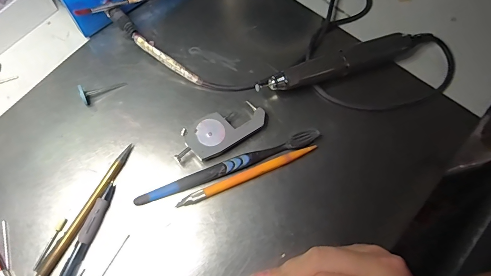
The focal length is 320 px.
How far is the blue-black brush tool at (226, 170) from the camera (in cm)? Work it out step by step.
Edge pixels: (133, 201), (319, 133)
Actual size parallel to the image plane ~ 18.4 cm
Size in pixels = sqrt((319 - 133)**2 + (201 - 133)**2) = 198 px
Distance from the camera = focal length * actual size / size in pixels = 320 * 18.4 / 198 = 29.7 cm
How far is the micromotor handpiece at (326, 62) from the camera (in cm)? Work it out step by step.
Edge pixels: (256, 90), (414, 39)
Actual size parallel to the image plane ~ 16.7 cm
Size in pixels = sqrt((414 - 256)**2 + (90 - 39)**2) = 166 px
Distance from the camera = focal length * actual size / size in pixels = 320 * 16.7 / 166 = 32.2 cm
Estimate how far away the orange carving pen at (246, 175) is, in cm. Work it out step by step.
Edge pixels: (175, 206), (316, 145)
Actual size parallel to the image plane ~ 14.3 cm
Size in pixels = sqrt((316 - 175)**2 + (206 - 145)**2) = 154 px
Distance from the camera = focal length * actual size / size in pixels = 320 * 14.3 / 154 = 29.7 cm
